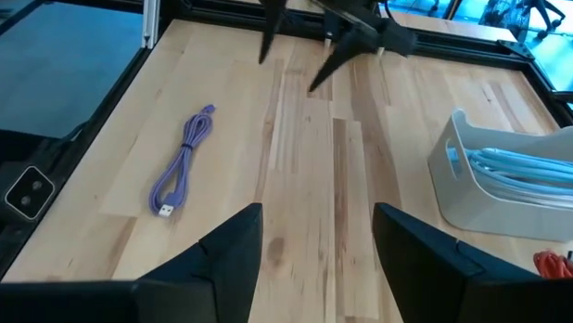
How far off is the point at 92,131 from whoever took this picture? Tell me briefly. The distance between the lens and the point at 92,131 is 39.7 centimeters.
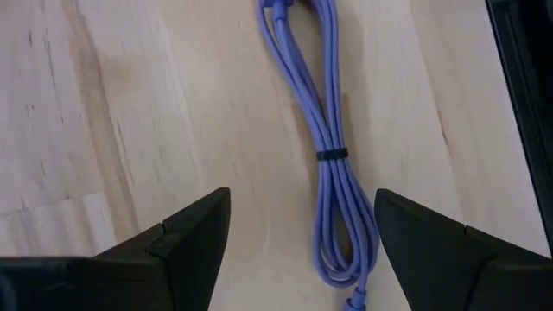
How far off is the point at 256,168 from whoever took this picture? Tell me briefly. The distance between the lens and the point at 256,168 is 14.4 centimeters.
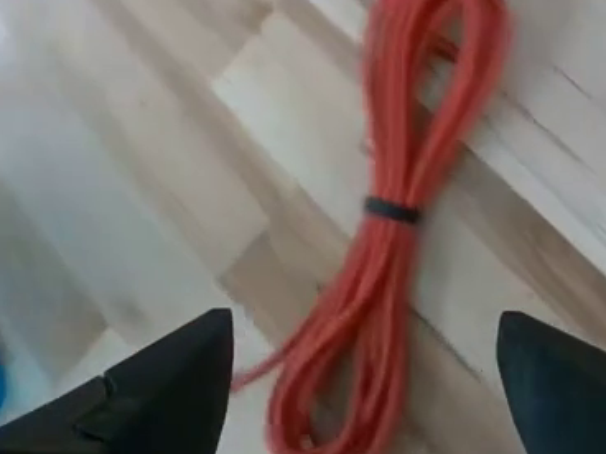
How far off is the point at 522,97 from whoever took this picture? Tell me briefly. The distance between the lens and the point at 522,97 is 15.3 centimeters.
